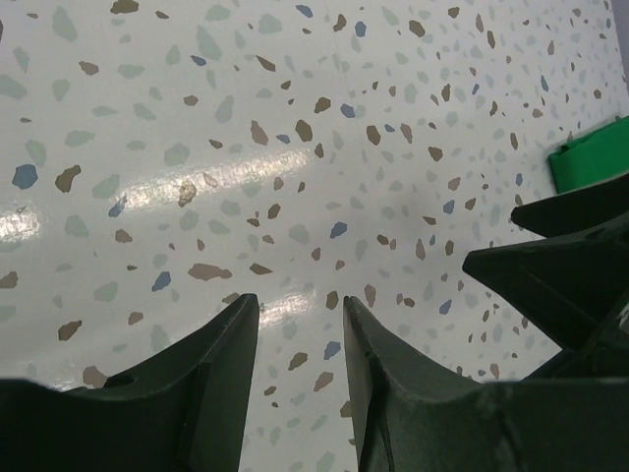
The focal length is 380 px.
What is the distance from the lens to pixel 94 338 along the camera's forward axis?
0.809ft

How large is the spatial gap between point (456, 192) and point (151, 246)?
11.75 inches

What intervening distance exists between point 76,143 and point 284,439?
0.263m

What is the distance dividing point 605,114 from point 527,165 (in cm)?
20.6

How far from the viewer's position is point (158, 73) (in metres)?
0.270

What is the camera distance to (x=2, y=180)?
22.8cm

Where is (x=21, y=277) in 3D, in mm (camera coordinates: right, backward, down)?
(-182, -230, 23)

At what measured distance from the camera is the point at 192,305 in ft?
0.904

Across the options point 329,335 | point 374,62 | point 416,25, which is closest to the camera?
point 329,335

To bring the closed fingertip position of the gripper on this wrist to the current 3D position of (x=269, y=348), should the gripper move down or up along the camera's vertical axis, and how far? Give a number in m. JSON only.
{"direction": "down", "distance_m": 0.062}

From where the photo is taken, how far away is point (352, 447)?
13.08 inches

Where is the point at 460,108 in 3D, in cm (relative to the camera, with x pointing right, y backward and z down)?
(15.0, -40.9, -14.0)

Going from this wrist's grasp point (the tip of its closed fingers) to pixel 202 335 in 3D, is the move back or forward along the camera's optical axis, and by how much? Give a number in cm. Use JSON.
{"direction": "back", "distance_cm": 4.9}

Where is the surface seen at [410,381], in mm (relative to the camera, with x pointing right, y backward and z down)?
(17, -72, 27)

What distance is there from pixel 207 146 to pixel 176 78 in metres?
0.052

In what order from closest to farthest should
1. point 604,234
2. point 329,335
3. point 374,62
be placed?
point 604,234, point 329,335, point 374,62

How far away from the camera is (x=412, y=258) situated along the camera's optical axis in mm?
370

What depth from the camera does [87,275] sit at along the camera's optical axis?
0.246 meters

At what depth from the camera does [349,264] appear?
13.29 inches

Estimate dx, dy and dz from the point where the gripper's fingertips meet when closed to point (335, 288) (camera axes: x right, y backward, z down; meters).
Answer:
(0.021, -0.182, 0.018)

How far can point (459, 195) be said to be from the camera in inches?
15.86

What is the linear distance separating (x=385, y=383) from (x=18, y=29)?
0.987 feet

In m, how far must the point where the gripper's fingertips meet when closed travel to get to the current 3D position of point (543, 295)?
0.145

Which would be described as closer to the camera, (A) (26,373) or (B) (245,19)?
(A) (26,373)

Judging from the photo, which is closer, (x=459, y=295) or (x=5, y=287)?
(x=5, y=287)

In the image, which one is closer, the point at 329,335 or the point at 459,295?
the point at 329,335

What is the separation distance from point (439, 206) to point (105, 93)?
0.305 meters
